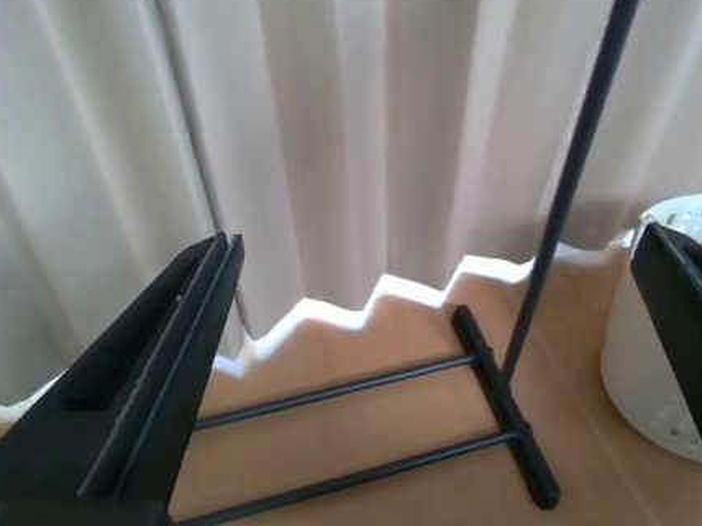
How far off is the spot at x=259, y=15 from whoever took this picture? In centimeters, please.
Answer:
Depth: 69.4 centimeters.
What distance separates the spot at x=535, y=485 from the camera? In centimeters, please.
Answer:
I'd say 85.4 centimeters.
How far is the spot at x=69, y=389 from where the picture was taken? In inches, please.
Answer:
Maybe 5.9 inches.
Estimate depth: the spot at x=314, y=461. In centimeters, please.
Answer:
92.0 centimeters or so.
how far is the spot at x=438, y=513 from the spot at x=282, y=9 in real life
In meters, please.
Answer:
It comes to 0.771 meters.
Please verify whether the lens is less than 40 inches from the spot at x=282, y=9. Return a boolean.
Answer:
true
